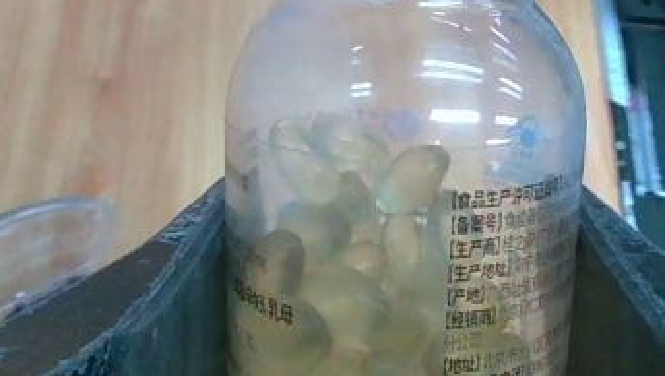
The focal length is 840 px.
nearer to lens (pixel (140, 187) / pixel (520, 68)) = pixel (520, 68)
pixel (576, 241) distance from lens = 11.6 centimetres
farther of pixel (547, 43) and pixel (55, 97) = pixel (55, 97)
